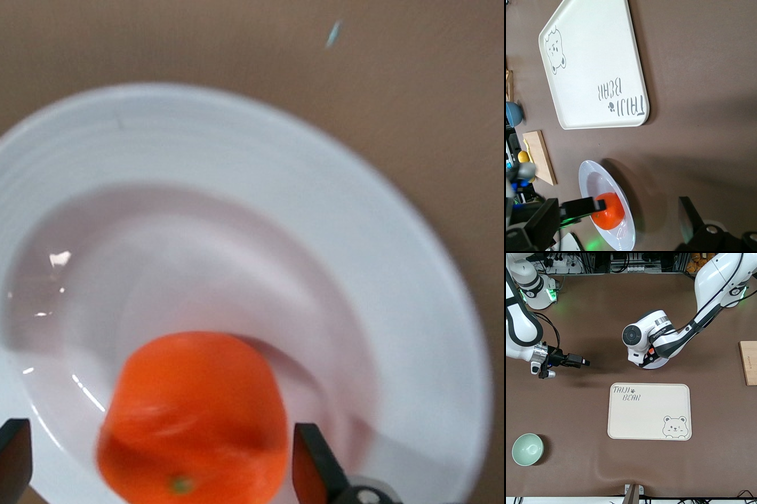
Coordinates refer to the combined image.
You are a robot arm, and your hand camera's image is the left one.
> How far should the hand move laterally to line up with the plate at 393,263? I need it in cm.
To be in line with the plate at 393,263, the fingertips should slide 7.0 cm right.
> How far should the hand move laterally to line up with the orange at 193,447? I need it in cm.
To be in line with the orange at 193,447, the fingertips should slide 1.1 cm right.
